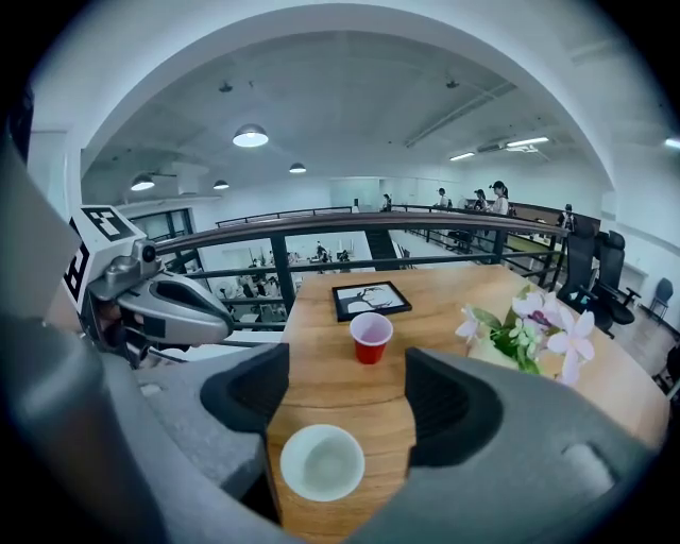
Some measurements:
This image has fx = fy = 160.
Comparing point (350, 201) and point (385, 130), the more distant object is point (350, 201).
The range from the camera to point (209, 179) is 3.99 metres.
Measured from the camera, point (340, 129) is 3.63 metres away.
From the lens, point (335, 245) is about 5.16 metres away.
